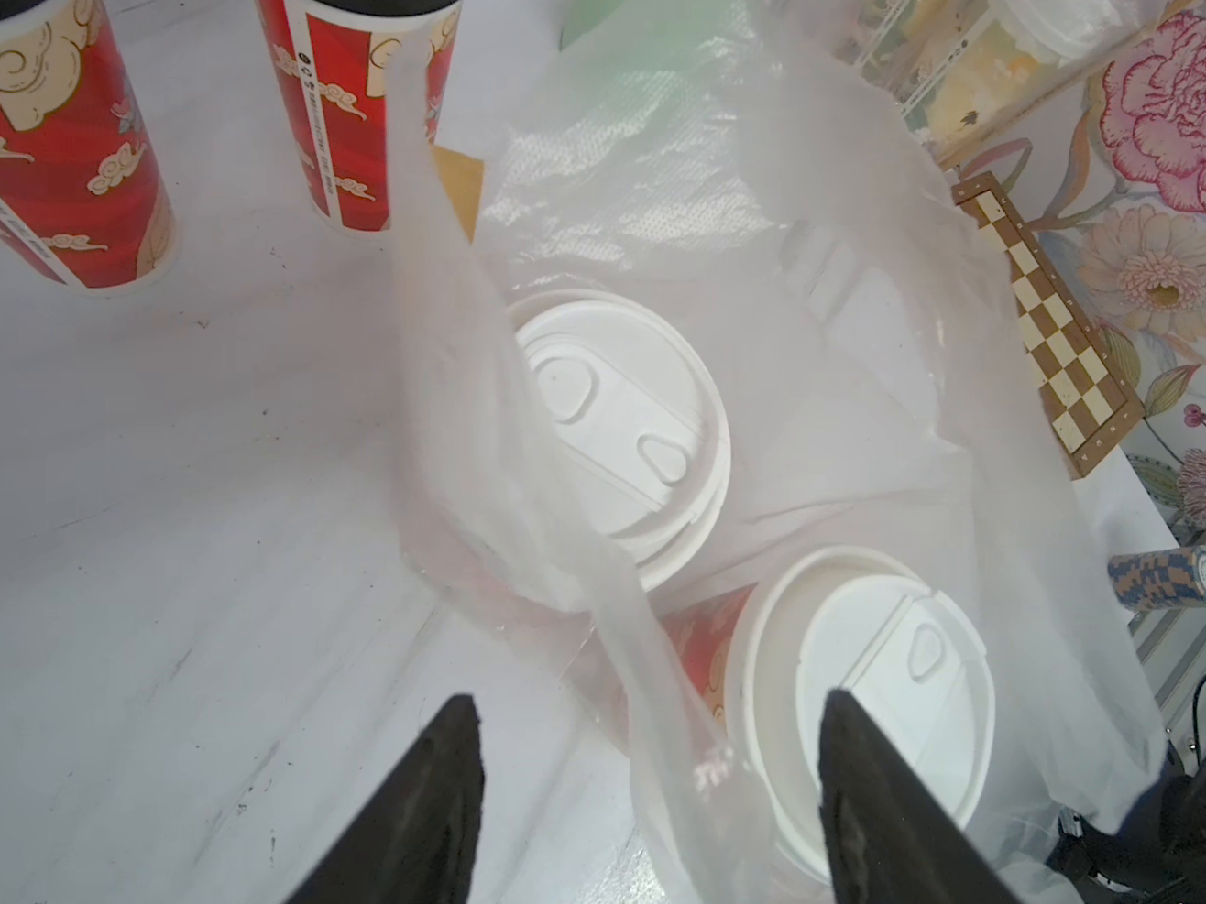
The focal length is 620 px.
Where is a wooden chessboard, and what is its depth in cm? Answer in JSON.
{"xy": [1093, 407], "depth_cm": 50.7}
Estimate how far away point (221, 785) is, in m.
0.253
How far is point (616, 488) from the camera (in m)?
0.173
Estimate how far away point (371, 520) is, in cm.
30.6
